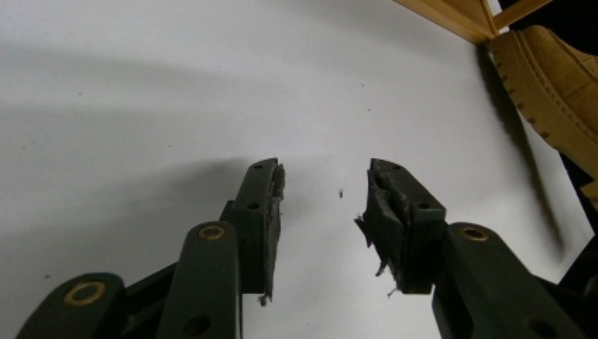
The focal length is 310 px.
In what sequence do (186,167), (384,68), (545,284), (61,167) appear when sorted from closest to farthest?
(545,284)
(61,167)
(186,167)
(384,68)

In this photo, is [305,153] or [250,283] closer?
[250,283]

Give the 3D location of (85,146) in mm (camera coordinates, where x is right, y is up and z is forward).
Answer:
(-66, 7, 94)

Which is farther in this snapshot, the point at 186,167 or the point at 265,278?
the point at 186,167

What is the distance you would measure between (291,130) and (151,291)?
0.102 m

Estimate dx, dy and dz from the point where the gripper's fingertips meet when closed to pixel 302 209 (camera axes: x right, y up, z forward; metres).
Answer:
(-0.008, -0.012, 0.027)

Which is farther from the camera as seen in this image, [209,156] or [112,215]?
[209,156]

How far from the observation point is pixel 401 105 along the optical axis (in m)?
0.226

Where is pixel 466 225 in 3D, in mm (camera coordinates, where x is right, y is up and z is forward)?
(40, -13, 73)

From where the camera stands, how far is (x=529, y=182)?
367 mm

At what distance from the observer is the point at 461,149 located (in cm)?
27.2

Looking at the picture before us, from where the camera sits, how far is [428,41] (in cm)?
29.1

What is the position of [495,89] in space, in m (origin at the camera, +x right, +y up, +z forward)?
(0.255, 0.102, 0.390)

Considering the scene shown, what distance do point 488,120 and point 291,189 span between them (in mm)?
299

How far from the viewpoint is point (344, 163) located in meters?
0.168

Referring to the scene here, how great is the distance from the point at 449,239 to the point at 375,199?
2.5 cm

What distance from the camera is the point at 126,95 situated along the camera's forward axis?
105 millimetres

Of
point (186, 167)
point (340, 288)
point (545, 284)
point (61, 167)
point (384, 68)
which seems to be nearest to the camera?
point (545, 284)

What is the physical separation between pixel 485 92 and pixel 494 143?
0.235 ft

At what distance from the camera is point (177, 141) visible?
11.3 cm

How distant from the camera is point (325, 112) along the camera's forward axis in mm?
170

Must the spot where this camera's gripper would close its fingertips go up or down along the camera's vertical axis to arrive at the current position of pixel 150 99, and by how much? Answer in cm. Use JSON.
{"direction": "up", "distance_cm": 3.2}

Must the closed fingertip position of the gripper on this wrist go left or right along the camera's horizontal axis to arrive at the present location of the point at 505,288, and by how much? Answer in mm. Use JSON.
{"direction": "right", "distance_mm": 27}

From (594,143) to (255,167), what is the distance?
0.373 metres

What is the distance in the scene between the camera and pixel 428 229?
74 millimetres

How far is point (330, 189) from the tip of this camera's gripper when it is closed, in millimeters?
43

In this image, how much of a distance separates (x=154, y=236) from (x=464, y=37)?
407 millimetres
